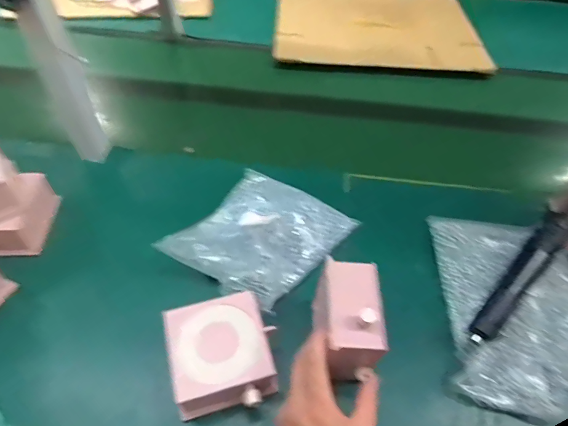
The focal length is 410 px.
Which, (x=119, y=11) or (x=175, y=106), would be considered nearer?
(x=175, y=106)

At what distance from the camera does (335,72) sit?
3.036ft

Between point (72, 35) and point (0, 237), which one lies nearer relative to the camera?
point (0, 237)

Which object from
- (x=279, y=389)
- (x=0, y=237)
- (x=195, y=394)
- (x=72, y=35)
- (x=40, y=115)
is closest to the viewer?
(x=195, y=394)

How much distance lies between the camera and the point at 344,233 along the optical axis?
59.5cm

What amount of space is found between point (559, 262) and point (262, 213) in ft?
1.351

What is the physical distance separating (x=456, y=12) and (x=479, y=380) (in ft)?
2.959

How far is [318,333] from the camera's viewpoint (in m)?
0.411

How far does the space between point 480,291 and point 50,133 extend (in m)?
0.723

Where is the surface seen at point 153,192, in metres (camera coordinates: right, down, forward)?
(-0.204, -0.031, 0.651)

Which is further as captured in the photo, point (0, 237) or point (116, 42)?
point (116, 42)

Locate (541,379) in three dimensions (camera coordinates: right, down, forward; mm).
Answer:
(299, 194, 475)

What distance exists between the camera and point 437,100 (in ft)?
3.281

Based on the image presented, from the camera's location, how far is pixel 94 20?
1073 mm

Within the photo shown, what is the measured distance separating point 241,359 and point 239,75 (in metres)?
0.751

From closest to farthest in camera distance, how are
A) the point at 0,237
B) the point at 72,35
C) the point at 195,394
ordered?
the point at 195,394 → the point at 0,237 → the point at 72,35

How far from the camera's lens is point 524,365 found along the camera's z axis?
1.576 feet

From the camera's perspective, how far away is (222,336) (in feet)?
1.501

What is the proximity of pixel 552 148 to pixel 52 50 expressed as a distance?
933mm

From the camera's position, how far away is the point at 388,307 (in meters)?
0.599

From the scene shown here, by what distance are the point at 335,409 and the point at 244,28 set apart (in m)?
0.946

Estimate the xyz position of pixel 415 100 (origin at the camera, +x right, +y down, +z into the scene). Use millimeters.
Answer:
(322, -276, 1006)

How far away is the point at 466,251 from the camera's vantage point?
0.575 m
